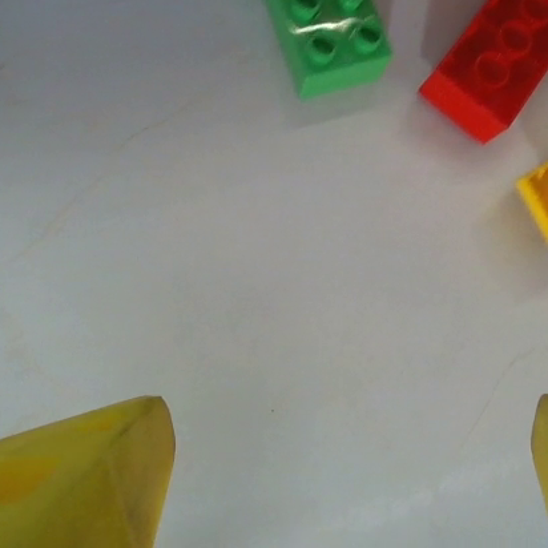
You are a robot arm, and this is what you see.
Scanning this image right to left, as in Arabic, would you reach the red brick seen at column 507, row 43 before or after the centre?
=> Before
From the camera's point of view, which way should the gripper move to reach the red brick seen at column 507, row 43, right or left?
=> Right
